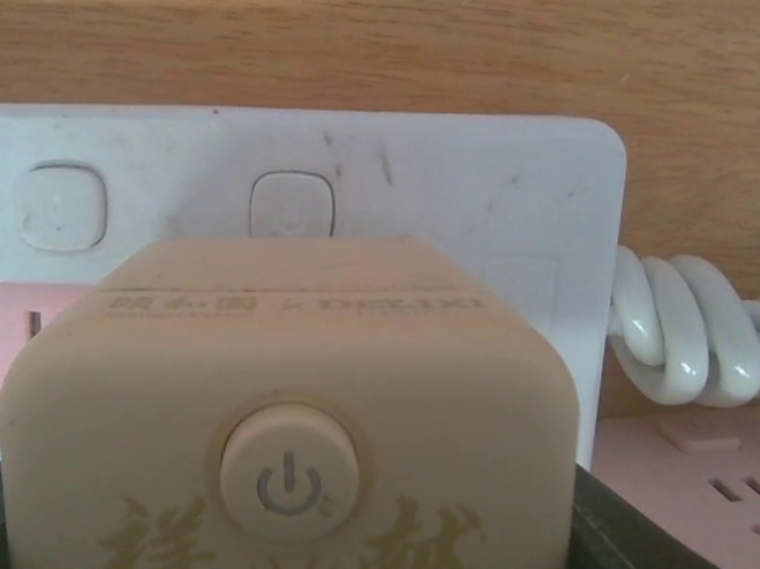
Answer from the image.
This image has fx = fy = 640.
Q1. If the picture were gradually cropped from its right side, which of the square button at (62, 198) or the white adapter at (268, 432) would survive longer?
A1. The square button

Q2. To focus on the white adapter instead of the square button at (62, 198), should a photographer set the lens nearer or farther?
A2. Nearer

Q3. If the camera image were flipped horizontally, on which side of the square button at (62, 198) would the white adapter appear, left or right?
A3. Left

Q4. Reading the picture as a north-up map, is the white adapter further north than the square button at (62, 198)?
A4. No

